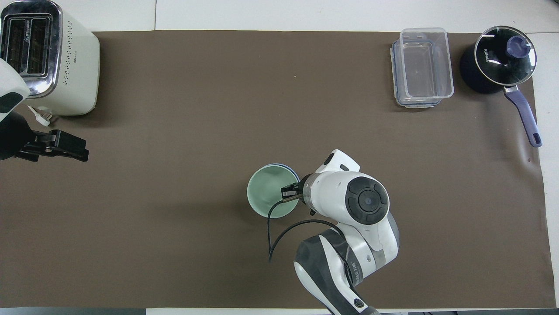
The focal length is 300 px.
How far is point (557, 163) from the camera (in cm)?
85.2
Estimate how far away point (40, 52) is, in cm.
74.0
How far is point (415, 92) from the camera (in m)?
0.88
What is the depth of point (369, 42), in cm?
89.6
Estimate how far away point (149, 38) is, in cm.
89.5
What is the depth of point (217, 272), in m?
0.82
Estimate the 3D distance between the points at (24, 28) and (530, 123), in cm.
129.0
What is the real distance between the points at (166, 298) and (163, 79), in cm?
61.7
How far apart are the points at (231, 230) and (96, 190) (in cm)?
40.0
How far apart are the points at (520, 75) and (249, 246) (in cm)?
89.6
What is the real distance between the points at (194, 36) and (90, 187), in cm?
52.7
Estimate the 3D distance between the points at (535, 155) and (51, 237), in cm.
138.7
